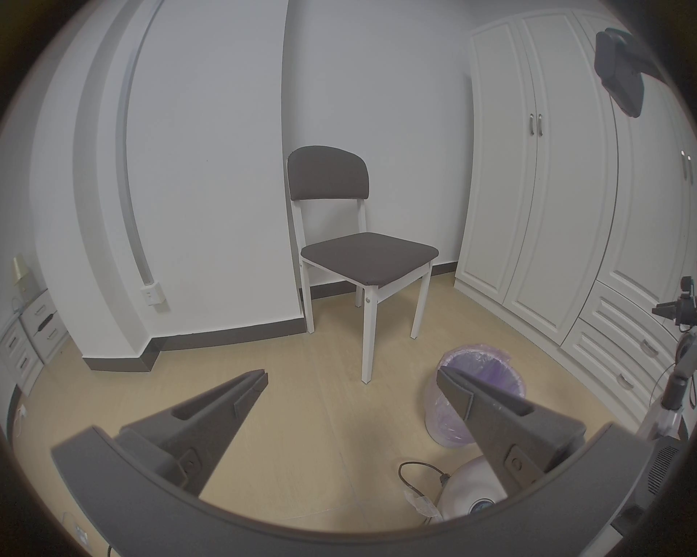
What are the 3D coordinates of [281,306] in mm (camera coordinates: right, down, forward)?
(-291, 122, 796)

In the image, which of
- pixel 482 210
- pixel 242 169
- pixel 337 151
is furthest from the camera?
pixel 482 210

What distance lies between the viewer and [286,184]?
62.7cm

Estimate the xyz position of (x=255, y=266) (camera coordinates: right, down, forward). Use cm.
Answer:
(-36.1, -4.8, 69.3)

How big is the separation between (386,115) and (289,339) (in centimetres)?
128.0

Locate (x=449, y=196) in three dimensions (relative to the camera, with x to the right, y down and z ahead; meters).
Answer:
(0.722, -0.582, 1.160)

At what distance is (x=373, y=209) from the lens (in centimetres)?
103.9

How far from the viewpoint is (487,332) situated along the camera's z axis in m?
0.827

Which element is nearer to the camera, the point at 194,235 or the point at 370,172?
the point at 194,235

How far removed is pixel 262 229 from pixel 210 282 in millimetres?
312

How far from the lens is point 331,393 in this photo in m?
0.600

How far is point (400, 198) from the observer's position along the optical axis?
1059 millimetres

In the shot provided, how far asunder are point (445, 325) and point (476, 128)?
1.144m

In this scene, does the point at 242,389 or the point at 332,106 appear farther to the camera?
the point at 332,106

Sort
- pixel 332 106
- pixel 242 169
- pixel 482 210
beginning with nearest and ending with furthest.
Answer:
pixel 242 169, pixel 332 106, pixel 482 210

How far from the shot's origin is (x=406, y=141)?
2.991 feet

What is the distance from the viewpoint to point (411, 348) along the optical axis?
2.577 feet

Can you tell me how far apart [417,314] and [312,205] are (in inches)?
29.21

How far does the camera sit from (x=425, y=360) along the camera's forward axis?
28.12 inches

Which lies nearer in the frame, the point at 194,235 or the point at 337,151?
the point at 194,235

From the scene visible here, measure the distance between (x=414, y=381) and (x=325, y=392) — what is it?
33.0cm

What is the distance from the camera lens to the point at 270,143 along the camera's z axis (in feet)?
1.731

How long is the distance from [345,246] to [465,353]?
1.685 feet
